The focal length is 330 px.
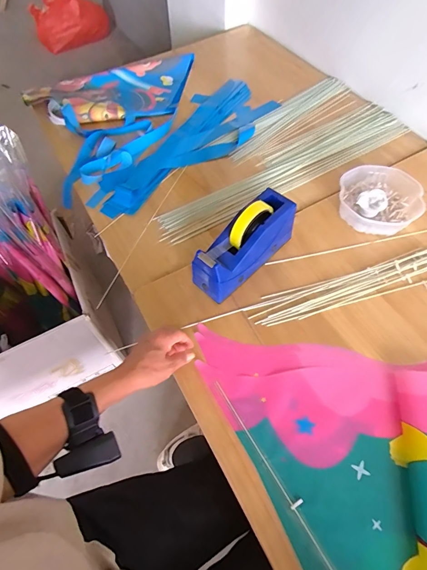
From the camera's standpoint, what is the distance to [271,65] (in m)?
1.173

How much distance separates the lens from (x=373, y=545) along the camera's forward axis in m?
0.405

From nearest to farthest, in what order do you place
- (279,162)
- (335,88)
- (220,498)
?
1. (220,498)
2. (279,162)
3. (335,88)

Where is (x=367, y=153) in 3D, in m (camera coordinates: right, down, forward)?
(0.365, -0.312, 0.791)

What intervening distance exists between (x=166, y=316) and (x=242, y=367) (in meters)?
0.152

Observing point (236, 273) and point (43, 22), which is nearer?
point (236, 273)

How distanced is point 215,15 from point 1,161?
1.288 meters

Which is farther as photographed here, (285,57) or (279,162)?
(285,57)

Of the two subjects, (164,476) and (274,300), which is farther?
(274,300)

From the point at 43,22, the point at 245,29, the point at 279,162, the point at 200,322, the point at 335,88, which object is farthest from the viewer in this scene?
the point at 43,22

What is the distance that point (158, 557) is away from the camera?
0.407 m

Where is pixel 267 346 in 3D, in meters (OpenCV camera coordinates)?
(0.088, 0.100, 0.544)

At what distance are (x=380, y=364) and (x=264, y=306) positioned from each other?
0.658 feet

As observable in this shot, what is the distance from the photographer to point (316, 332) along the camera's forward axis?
0.551 metres

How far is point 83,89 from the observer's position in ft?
3.106

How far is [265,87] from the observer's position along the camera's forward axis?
47.81 inches

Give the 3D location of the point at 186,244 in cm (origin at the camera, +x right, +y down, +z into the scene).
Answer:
(-5.3, -8.0, 66.2)

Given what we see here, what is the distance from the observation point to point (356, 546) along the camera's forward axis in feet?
1.338

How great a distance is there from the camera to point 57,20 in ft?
7.118

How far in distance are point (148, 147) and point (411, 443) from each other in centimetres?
79.3

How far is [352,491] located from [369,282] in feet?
1.070

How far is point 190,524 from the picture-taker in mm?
443

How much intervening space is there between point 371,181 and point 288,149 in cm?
21.1
